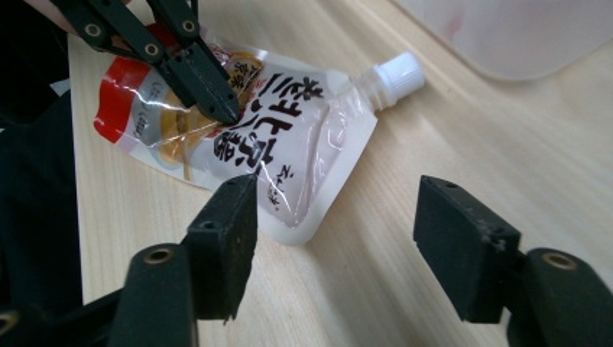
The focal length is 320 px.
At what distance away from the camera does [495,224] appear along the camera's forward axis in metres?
0.067

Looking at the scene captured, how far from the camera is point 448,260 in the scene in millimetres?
79

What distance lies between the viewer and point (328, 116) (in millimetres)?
138

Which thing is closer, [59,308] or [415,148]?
[415,148]

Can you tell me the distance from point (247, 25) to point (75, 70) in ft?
0.498

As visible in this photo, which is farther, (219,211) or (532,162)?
(532,162)

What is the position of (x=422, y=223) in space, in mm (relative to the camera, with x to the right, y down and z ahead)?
(35, 15, 93)

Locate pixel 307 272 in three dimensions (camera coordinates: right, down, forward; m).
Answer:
(0.000, 0.041, 0.130)

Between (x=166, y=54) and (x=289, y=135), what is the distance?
0.234ft

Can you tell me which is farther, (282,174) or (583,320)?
(282,174)

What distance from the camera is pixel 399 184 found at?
0.135 metres

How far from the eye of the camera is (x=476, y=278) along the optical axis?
6.8 centimetres

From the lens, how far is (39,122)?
28.7 centimetres

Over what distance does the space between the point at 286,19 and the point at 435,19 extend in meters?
0.093

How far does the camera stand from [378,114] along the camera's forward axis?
154 millimetres

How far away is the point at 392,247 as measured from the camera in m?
0.125

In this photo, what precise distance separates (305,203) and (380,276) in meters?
0.041

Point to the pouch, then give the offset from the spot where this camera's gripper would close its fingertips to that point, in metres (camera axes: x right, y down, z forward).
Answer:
[304,145], offset (-0.010, -0.018, 0.019)
